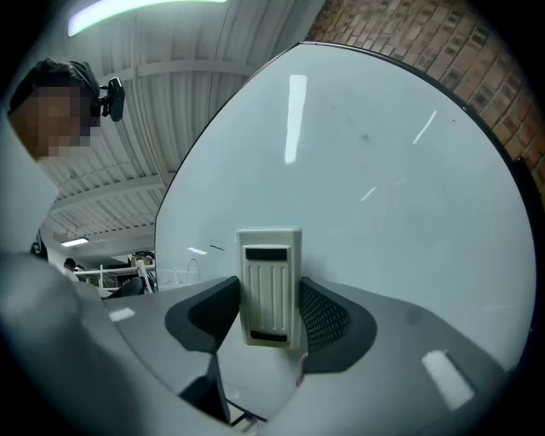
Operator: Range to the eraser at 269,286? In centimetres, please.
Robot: approximately 8.7 centimetres
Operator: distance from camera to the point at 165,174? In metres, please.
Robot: approximately 1.577 metres
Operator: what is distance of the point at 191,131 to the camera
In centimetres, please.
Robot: approximately 125.5 centimetres
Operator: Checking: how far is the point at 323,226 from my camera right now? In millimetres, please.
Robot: approximately 128 millimetres
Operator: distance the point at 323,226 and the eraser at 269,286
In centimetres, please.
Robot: approximately 7.9 centimetres
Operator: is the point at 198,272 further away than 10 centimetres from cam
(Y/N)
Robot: Y
